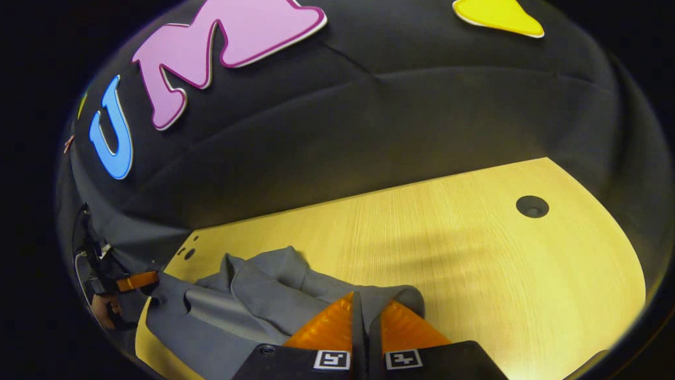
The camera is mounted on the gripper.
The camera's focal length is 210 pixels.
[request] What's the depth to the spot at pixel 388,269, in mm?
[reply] It's roughly 229 millimeters from the lens.
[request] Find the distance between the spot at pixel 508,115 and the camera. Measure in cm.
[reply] That's 22.5 centimeters.
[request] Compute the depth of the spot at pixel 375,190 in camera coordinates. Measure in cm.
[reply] Its depth is about 38.0 centimeters.
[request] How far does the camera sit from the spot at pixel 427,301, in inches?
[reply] Close to 6.7 inches.
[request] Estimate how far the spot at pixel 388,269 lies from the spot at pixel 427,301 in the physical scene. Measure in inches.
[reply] Best guess: 2.7 inches.
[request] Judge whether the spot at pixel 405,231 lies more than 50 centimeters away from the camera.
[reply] No.
